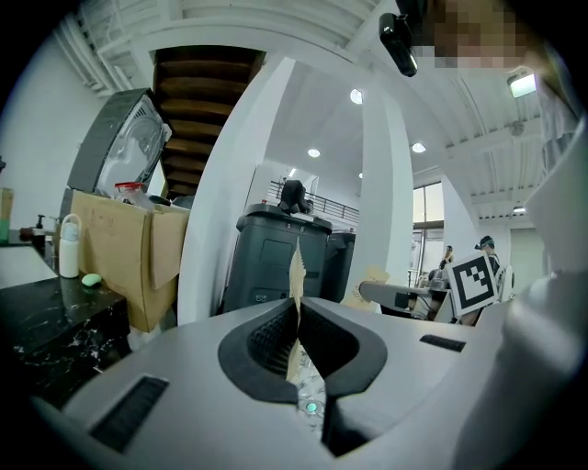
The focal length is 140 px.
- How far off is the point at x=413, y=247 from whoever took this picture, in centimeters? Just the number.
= 521.4
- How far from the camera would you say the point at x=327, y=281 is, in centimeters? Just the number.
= 113.4
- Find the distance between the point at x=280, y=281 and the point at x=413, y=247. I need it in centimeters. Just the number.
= 716.5
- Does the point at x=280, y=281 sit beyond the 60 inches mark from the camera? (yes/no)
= no
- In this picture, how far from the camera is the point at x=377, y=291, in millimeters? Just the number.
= 179
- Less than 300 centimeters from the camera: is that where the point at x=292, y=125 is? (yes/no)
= no
